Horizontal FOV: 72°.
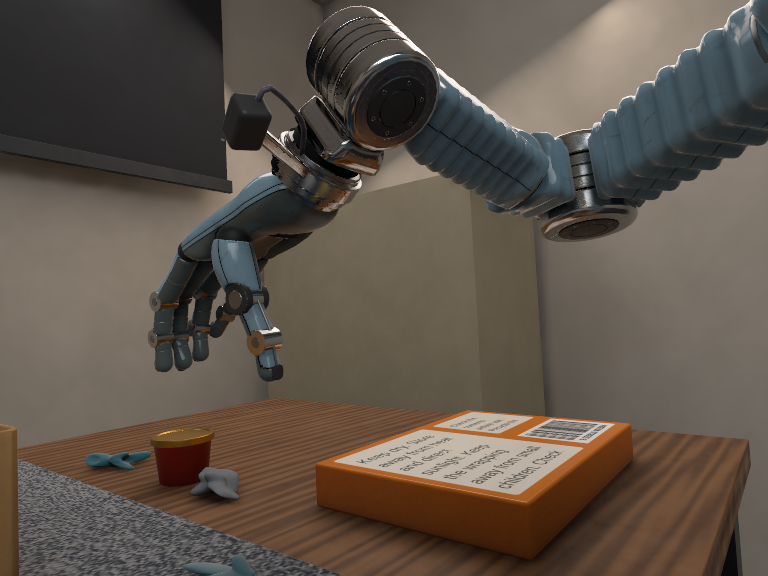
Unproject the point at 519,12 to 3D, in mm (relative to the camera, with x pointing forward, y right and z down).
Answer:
(1950, 500, -1016)

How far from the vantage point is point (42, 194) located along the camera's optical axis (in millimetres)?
1553

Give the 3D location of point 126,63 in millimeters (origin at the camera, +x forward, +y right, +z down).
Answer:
(1688, -822, -717)

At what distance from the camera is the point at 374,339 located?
1.74 m

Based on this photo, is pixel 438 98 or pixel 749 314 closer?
pixel 438 98

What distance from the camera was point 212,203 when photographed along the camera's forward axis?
2.01 metres

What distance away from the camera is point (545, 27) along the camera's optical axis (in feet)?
6.20

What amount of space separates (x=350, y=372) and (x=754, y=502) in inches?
49.05

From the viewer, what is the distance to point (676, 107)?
392 millimetres

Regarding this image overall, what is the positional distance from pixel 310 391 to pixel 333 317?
29.5cm

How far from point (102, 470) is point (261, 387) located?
1328 mm

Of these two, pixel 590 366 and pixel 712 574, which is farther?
pixel 590 366

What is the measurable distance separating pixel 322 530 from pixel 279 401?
0.90 meters

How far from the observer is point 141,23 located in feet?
5.70

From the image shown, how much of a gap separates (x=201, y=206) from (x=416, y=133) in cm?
178.0

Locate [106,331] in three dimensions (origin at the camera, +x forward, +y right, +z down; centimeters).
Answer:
(167.0, -87.6, 13.7)

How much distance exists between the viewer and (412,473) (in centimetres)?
55.3

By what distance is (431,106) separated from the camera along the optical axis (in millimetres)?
336

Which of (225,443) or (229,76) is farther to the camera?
(229,76)

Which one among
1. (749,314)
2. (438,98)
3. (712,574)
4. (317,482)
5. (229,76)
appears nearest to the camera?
(438,98)

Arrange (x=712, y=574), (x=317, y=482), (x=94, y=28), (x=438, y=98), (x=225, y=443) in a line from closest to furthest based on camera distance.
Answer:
(x=438, y=98) < (x=712, y=574) < (x=317, y=482) < (x=225, y=443) < (x=94, y=28)

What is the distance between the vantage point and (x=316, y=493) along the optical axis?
656 mm

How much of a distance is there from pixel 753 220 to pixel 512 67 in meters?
0.97
